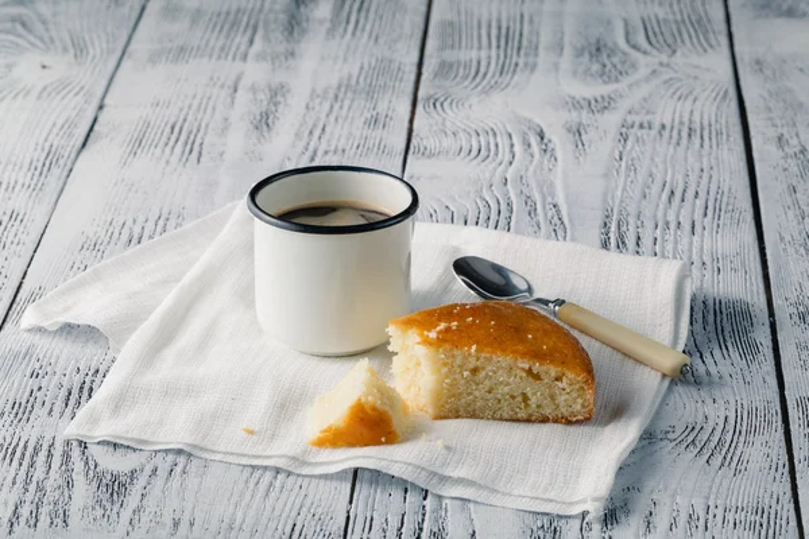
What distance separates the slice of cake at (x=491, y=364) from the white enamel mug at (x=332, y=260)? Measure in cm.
~9.5 cm

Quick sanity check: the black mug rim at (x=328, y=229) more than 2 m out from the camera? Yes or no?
no

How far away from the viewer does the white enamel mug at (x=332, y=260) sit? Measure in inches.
~34.6 in

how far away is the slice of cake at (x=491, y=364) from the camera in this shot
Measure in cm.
~84.8 cm

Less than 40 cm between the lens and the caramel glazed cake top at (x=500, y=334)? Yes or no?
no

